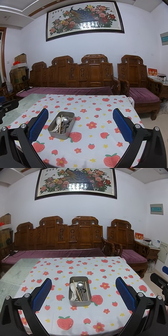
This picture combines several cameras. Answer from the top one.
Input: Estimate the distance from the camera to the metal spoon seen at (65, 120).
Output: 0.48 m
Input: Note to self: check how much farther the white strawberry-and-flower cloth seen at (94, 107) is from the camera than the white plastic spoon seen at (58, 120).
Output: 0.19 m
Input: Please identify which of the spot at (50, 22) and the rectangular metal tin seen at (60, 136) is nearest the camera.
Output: The rectangular metal tin seen at (60, 136)
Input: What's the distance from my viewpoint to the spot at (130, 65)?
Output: 1.38 m
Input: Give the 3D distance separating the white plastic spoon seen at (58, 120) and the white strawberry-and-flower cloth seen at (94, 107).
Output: 0.33 m
